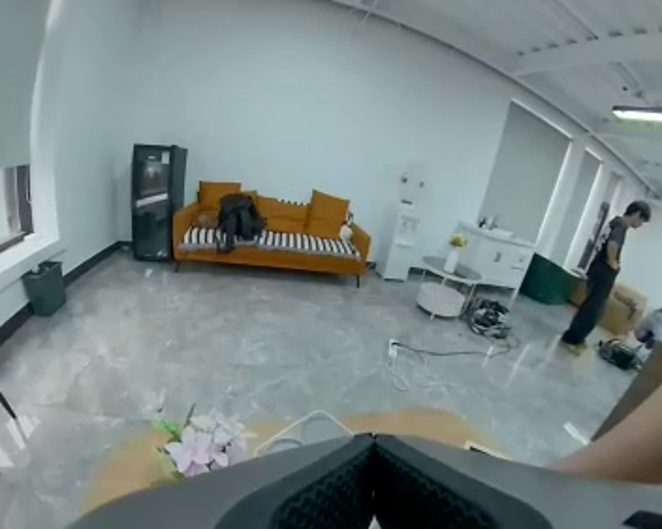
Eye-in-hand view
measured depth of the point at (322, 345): 180.8 cm
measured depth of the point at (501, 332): 234.0 cm
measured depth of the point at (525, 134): 327.7 cm
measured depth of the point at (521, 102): 308.2 cm
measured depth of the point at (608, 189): 375.4 cm
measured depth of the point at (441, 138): 310.6 cm
